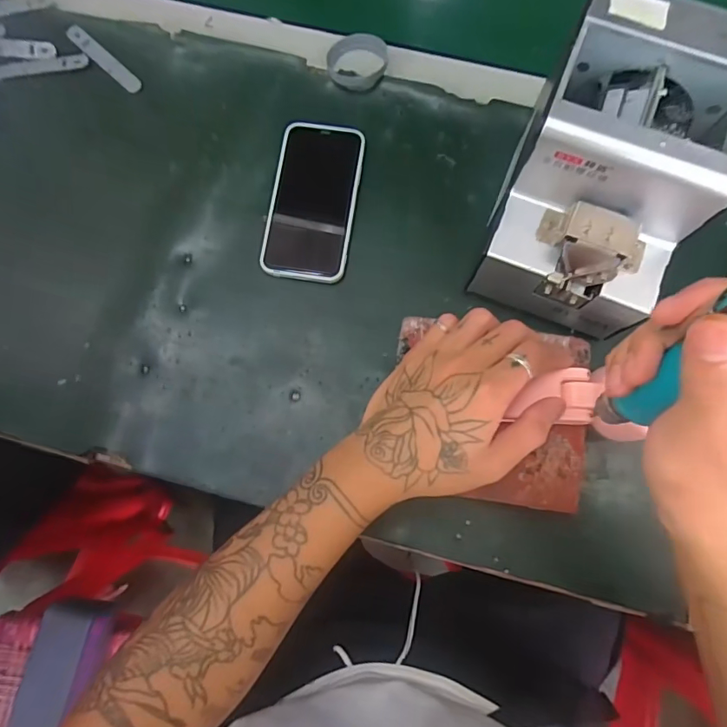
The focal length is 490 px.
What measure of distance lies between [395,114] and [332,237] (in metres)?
0.137

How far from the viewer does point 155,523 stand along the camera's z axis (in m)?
1.029

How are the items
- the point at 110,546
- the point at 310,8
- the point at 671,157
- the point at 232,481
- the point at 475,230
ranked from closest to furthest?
the point at 671,157
the point at 232,481
the point at 475,230
the point at 110,546
the point at 310,8

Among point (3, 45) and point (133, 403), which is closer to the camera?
point (133, 403)

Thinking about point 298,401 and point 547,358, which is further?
point 298,401

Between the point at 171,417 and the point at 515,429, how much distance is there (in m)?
0.270

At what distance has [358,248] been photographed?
434 millimetres

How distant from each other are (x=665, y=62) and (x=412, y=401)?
27.2 centimetres

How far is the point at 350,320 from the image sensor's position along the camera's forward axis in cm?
42.2

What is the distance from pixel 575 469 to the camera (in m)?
0.354

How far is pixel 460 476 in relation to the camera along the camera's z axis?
0.311 metres

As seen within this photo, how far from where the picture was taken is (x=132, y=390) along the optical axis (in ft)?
1.340

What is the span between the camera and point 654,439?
0.240 m

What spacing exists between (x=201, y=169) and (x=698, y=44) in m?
0.383

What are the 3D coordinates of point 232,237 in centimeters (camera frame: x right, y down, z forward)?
(-11.6, -11.2, 43.0)

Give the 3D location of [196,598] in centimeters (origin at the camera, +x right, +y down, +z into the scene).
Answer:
(-10.7, 15.1, 31.2)

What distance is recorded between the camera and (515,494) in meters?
0.354

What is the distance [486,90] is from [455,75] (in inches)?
1.26

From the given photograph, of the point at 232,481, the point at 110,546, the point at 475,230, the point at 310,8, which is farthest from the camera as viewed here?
the point at 310,8

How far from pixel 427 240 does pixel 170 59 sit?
0.300m

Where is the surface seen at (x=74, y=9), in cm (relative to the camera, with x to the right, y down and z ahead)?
(-28.8, -35.2, 48.4)

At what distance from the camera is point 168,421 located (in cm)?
39.7

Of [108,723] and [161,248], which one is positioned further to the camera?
[161,248]
